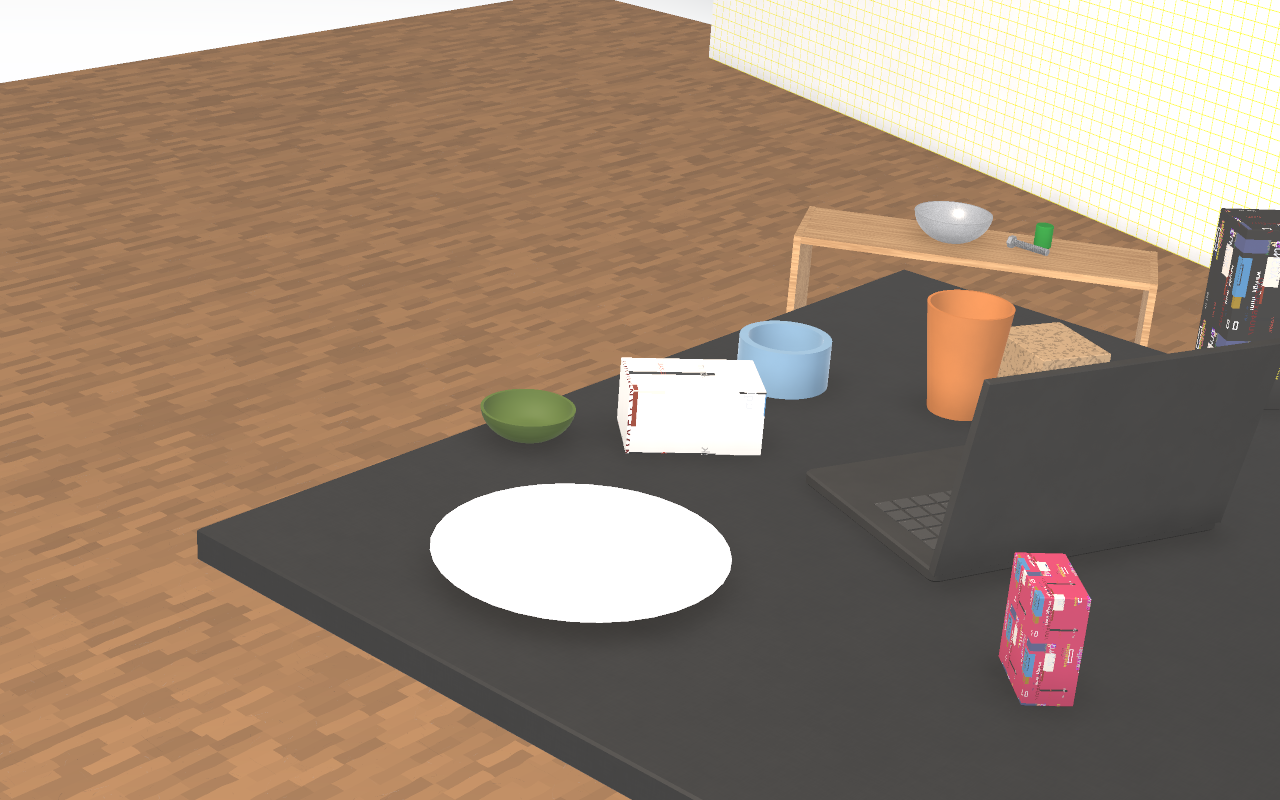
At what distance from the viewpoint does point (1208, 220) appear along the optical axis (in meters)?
5.356

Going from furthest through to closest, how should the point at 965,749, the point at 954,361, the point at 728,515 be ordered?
the point at 954,361, the point at 728,515, the point at 965,749

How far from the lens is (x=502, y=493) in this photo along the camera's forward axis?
5.713 ft

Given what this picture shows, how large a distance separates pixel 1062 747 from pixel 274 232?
393.3 cm

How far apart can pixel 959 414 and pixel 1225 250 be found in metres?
0.325

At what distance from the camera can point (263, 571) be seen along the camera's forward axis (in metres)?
1.636

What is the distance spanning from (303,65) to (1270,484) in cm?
522.8

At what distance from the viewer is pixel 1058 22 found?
5711mm

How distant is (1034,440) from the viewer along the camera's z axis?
1.634 m

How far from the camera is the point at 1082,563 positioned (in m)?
1.733

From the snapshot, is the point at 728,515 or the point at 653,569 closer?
the point at 653,569

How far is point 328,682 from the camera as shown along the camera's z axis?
3173 millimetres

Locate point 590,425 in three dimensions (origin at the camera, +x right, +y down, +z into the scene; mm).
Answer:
(-47, 24, 1932)

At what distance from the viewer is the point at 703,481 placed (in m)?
1.833

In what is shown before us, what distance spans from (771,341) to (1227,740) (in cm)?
73.9

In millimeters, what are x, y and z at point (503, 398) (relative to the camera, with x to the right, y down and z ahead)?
(-128, -1, 1921)

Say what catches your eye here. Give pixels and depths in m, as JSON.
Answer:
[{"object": "cup", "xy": [963, 348], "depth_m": 1.964}, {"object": "plate", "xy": [580, 553], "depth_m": 1.679}]

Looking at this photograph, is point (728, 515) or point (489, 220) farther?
point (489, 220)
